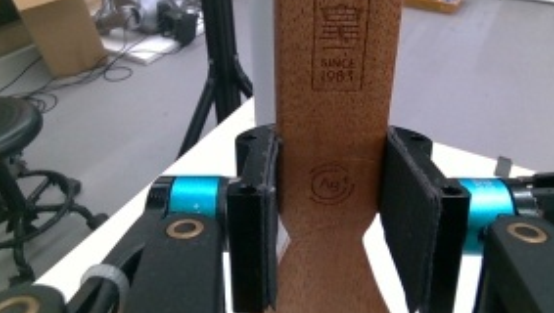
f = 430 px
Of point 511,47 and the handle near 329,132, the more remote from the camera is point 511,47.
As for point 363,139 and point 46,92, the farther away is point 46,92.
Point 228,28 appears at a camera distance of 4.7 ft.
Comparing point 73,77 with point 122,229, the object at greater depth is point 73,77.
The depth of point 410,65 is 7.4 ft.
As the crow flies, point 46,92 to the handle near 329,132 is 7.6 ft.
In the real scene, point 228,28 and point 410,65 are separated by 4.0 ft, point to point.
